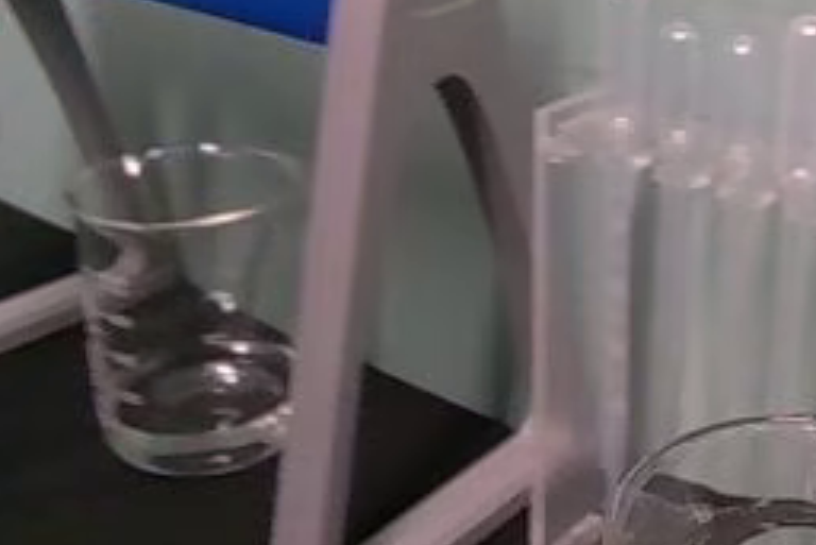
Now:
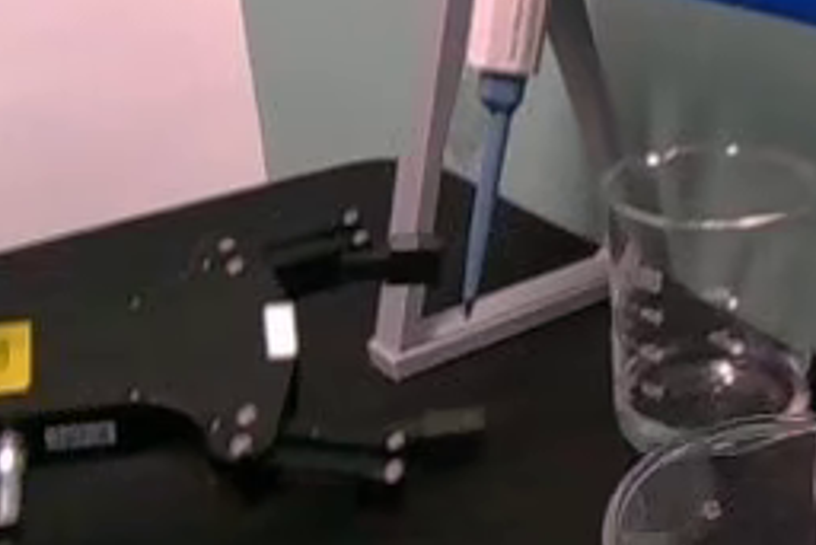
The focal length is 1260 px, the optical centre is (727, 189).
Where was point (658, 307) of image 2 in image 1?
[126, 312]
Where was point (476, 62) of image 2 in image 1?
out of view
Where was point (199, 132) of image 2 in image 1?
out of view
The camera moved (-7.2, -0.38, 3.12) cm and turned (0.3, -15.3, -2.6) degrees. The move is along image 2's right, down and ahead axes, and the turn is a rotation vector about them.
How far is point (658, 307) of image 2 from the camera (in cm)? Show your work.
Same point in image 1: (126, 312)
Lens distortion: small
Corrected for the turn = (126, 312) rotated by (-0.3, 15.3, 2.6) degrees = (495, 290)
Parallax in x = 495 - 658 = -163 px
Pixels from centre = 495 - 727 = -232 px
Depth = (focal length × move right - pixels from centre × move ahead) / parallax = (1260 × (-7.2) - (-232) × 3.12) / (-163) = (-9072 - (-723.84)) / (-163) = -8348.16 / (-163) = 51.2 cm
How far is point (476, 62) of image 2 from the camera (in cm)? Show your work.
Same point in image 1: out of view, so can't triangulate
Depth by eye ≈ 50.3 cm
